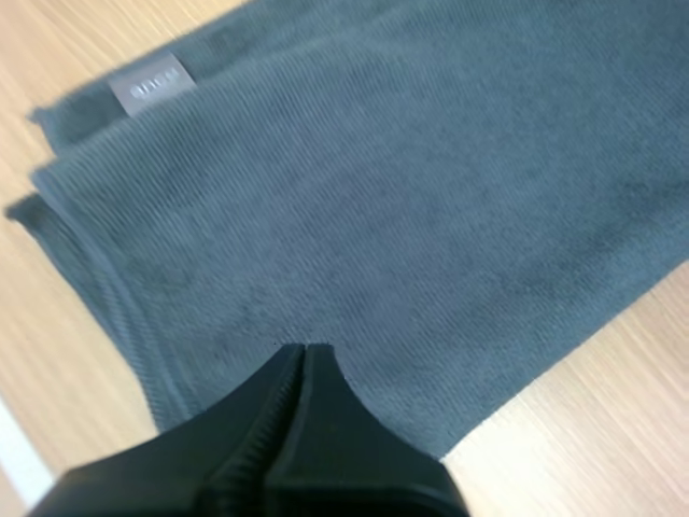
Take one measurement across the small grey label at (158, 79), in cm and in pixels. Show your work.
Actual size ≈ 3.3 cm
Opposite edges: (117, 100), (183, 67)
Size in the image = √((183 - 117)² + (100 - 67)²) = 74 px
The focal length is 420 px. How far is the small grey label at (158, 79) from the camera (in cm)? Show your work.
Depth = focal length × actual size / size in the image = 420 × 3.3 / 74 = 18.7 cm
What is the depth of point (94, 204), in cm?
16.2
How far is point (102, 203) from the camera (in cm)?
16.3
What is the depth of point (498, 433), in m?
0.175
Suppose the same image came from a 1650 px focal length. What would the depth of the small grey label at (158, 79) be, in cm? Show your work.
Depth = focal length × actual size / size in the image = 1650 × 3.3 / 74 = 73.6 cm
